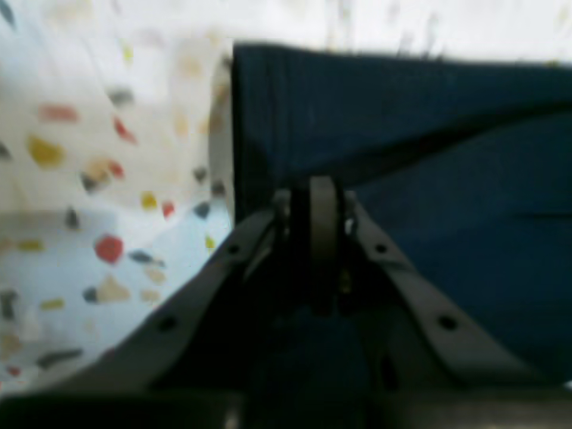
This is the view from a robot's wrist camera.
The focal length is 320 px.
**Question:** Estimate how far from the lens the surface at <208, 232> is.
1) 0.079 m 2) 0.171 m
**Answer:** 2

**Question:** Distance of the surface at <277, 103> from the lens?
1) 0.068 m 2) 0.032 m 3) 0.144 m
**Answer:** 3

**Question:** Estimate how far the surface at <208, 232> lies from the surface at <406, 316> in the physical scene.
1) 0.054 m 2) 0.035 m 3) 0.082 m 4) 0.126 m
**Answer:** 4

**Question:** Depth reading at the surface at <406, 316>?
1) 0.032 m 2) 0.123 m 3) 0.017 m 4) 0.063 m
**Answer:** 4

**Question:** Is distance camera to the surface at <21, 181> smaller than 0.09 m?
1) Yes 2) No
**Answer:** 2

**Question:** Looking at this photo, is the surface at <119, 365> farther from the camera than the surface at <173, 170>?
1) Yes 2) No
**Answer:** 2

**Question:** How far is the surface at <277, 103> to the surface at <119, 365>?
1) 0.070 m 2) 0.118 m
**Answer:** 2

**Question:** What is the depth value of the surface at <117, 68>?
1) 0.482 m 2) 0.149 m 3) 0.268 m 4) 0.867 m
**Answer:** 2

